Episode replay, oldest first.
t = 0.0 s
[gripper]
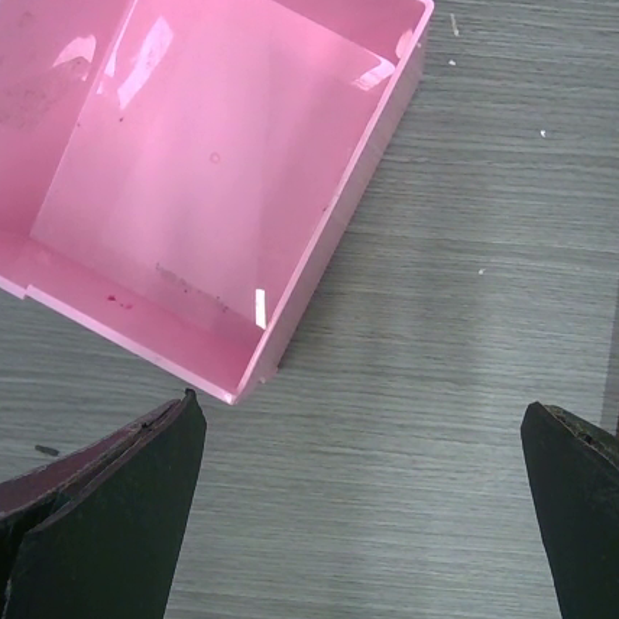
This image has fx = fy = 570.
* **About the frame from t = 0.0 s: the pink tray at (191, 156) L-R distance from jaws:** left: 8.8cm
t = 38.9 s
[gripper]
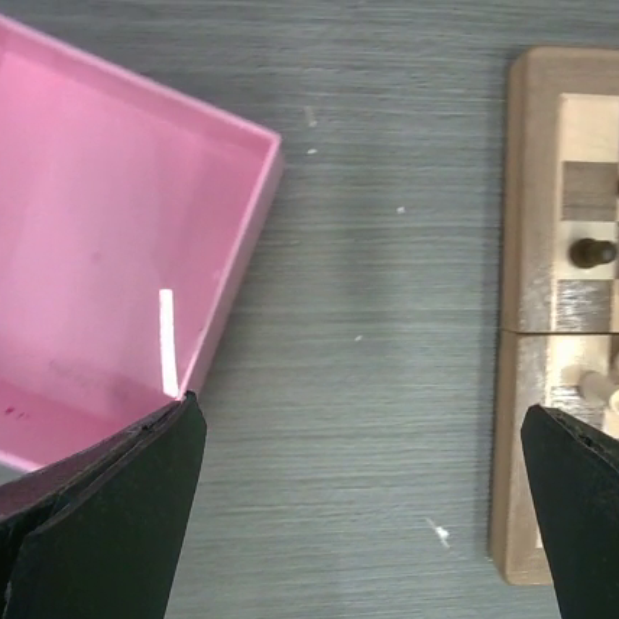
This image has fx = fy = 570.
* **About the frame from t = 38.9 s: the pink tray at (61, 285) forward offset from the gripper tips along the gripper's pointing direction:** 12.9cm
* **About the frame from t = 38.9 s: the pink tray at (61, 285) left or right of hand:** left
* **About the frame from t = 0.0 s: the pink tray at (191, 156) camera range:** 27.9cm
